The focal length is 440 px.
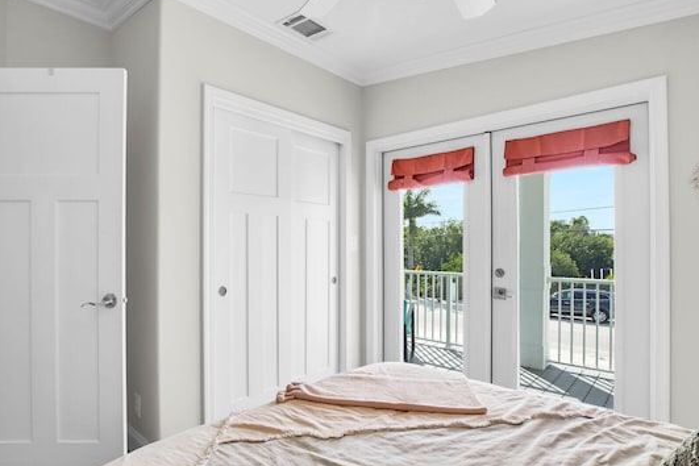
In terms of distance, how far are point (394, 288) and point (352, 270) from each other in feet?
1.27

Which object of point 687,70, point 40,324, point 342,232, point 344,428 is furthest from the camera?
point 342,232

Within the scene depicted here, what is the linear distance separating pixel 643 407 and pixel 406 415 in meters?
1.95

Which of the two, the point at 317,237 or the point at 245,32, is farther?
the point at 317,237

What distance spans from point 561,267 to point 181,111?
2.56 metres

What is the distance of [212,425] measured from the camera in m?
1.37

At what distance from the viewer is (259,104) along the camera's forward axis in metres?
2.82

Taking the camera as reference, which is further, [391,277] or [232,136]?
[391,277]

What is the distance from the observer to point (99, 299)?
2107 millimetres

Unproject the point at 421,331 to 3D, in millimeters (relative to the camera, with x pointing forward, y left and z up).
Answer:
(3554, -579, -797)

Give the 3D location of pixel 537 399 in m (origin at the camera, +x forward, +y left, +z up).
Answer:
(1.69, -0.71, -0.63)

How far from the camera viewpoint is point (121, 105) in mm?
2155

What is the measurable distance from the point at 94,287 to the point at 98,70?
109 cm

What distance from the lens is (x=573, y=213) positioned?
291 centimetres

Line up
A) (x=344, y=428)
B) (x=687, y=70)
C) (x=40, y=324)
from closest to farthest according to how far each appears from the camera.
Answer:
(x=344, y=428) → (x=40, y=324) → (x=687, y=70)

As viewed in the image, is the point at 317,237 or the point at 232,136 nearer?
the point at 232,136

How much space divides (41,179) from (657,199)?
3264mm

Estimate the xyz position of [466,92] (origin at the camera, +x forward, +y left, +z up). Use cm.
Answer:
(319, -83, 100)

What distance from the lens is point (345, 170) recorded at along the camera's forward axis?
3.53 m

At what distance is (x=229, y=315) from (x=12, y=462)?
1279 millimetres

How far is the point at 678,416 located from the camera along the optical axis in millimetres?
2463

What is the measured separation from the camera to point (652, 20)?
2.61 metres

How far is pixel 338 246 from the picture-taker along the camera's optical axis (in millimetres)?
3515
